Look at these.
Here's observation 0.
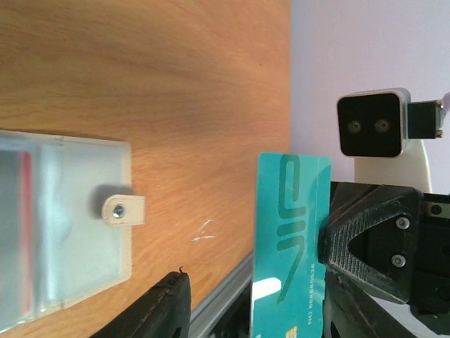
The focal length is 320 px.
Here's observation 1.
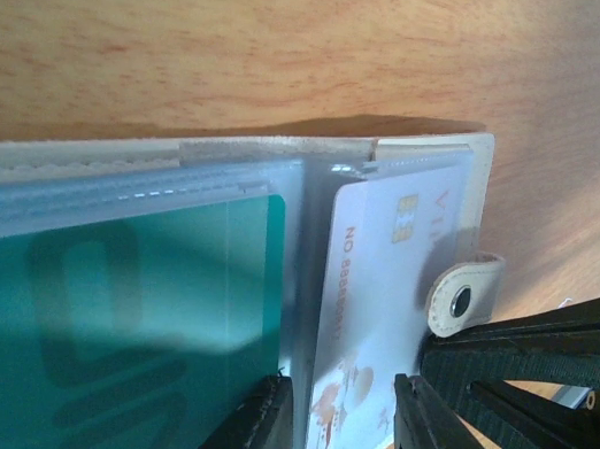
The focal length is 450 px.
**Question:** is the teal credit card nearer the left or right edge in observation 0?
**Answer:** right

